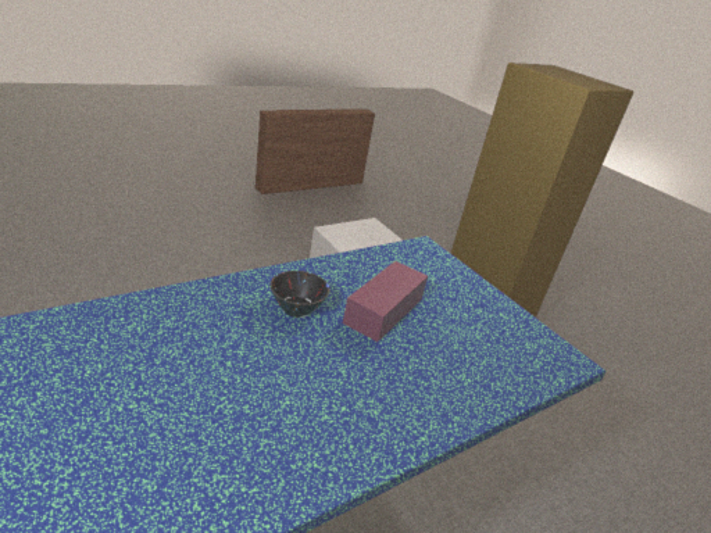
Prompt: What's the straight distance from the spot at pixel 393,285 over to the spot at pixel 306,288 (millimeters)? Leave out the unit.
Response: 191

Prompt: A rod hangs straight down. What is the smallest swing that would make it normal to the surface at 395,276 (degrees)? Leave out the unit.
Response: 0

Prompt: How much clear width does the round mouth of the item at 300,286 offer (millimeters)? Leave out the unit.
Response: 116

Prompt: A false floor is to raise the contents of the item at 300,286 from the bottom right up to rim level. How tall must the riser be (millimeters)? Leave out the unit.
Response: 50

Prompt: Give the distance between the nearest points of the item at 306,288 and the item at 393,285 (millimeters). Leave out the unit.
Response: 41

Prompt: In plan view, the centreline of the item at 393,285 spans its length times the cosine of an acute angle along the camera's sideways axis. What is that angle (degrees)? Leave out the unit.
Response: 58

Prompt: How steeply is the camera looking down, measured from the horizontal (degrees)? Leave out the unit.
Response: 31

